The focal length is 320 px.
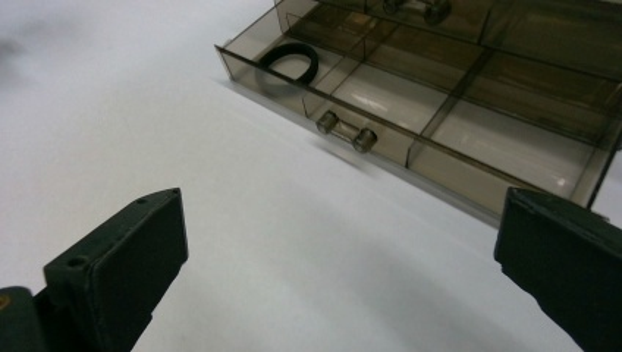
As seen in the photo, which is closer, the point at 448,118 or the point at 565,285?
the point at 565,285

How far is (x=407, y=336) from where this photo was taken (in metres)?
0.129

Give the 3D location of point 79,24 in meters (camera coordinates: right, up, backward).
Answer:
(-0.249, 0.164, -0.341)

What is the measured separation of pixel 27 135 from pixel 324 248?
24.9cm

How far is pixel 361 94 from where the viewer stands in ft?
0.700

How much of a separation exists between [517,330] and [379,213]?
0.073 m

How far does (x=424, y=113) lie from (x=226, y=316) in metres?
0.158

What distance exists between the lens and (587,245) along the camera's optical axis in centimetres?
6.3

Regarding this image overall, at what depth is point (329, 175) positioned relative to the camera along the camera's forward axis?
7.11 inches

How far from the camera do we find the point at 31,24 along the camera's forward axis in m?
0.360

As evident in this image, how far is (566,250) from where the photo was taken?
67 millimetres

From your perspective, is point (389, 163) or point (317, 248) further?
point (389, 163)

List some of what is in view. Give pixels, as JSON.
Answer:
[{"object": "black ring", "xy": [289, 60]}, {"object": "clear bar handle", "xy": [346, 131]}]

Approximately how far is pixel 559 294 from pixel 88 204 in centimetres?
22.6

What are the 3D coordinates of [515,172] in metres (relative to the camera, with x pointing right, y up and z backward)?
(0.106, 0.002, -0.164)

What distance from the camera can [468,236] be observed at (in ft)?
0.490

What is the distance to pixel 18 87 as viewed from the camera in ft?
0.934

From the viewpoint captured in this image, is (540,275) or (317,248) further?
(317,248)
